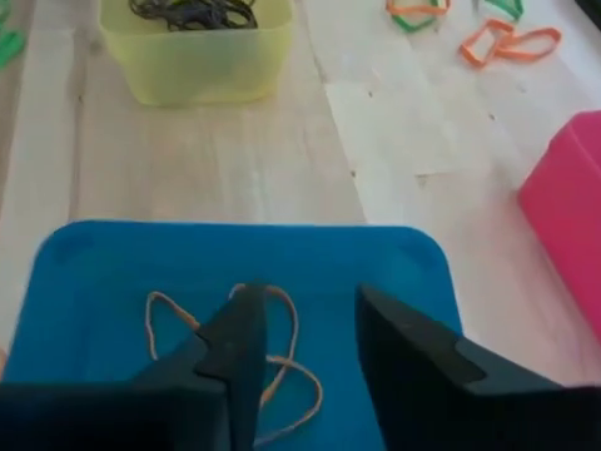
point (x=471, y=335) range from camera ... 249 millimeters
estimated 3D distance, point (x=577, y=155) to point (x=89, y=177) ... 303 millimeters
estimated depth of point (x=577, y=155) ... 242 millimeters
